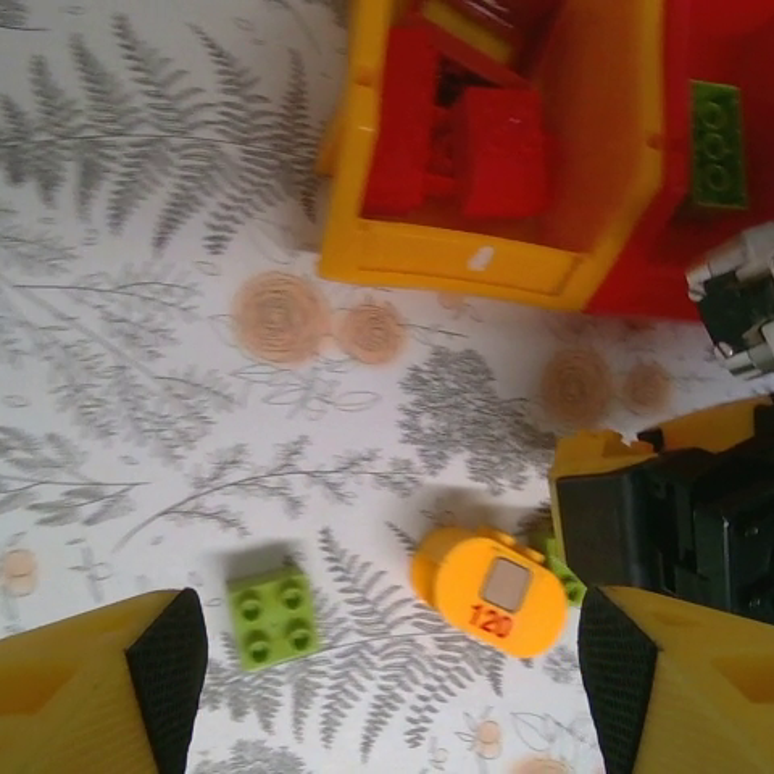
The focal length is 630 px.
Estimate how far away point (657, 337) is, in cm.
32.4
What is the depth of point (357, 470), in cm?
27.5
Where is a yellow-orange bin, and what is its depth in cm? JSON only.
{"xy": [597, 79], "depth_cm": 26.4}
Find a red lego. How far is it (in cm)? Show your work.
Location: (500, 137)
Opposite edges: (502, 89), (502, 216)
Span in the image = 216 − 89 = 127 px
Physical span ≈ 5.0 cm
Depth = focal length × physical span / span in the image = 630 × 5.0 / 127 = 24.8 cm
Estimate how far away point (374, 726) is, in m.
0.271
